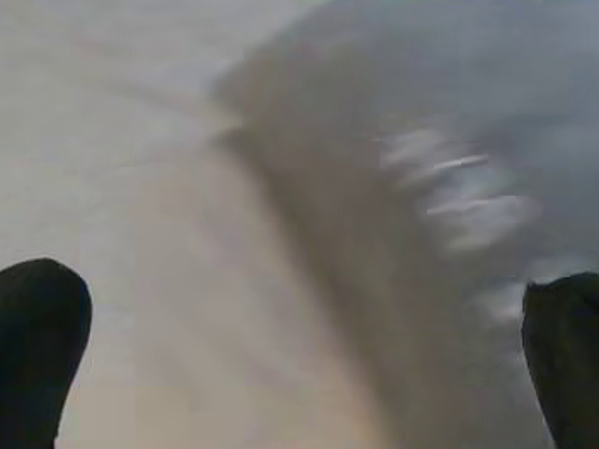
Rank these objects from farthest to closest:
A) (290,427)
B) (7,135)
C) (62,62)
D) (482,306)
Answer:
(62,62), (7,135), (290,427), (482,306)

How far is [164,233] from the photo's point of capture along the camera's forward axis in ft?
1.335

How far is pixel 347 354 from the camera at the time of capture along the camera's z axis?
33.3cm

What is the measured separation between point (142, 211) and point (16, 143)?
0.439ft

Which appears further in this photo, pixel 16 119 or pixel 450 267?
pixel 16 119

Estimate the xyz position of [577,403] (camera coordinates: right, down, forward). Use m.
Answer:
(0.035, 0.023, 0.089)

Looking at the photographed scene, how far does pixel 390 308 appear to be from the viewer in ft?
0.833

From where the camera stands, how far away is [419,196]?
24.8cm

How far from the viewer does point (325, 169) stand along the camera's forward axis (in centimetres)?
31.6

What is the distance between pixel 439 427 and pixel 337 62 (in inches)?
7.24

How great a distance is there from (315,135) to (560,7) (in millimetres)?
114

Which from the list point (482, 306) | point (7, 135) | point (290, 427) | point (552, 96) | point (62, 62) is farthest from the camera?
point (62, 62)

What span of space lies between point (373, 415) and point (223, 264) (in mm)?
126

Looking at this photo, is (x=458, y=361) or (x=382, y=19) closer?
(x=458, y=361)

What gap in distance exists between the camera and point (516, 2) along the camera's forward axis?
11.98 inches

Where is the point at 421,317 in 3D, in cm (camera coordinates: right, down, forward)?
(4.0, 3.1, 23.3)

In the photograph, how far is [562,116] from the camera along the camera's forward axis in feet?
0.786

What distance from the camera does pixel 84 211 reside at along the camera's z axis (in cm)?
42.3

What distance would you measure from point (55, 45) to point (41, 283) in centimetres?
60.6

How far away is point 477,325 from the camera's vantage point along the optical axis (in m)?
0.209

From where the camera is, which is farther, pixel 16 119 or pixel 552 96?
pixel 16 119

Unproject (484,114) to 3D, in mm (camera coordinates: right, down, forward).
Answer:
(65, -38, 253)

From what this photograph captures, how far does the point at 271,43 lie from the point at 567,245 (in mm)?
253
